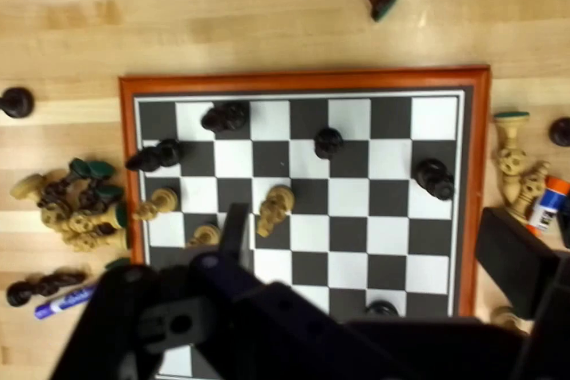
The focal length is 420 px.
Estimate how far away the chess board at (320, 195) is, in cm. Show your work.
Real span ≈ 37.4 cm
Opposite edges: (128, 202), (480, 191)
Span in the image = sqrt((480 - 128)^2 + (202 - 191)^2) = 352 px
Depth = focal length * real span / span in the image = 420 * 37.4 / 352 = 44.6 cm
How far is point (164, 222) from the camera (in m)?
0.466
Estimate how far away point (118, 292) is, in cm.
9.9
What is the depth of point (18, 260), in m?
0.518
